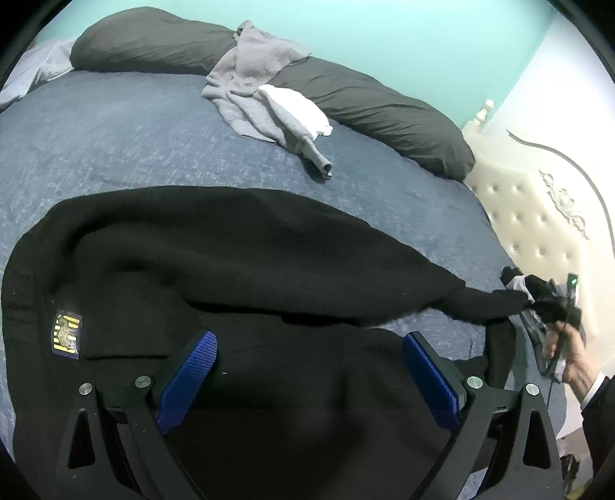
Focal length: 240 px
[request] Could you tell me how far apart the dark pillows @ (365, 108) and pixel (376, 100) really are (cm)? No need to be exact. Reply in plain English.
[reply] Looks like 7cm.
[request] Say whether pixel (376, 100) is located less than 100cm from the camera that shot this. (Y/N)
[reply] Y
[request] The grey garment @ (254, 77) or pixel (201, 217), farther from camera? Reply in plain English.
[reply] The grey garment @ (254, 77) is further away.
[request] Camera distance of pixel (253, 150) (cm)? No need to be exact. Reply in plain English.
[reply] Roughly 36cm.
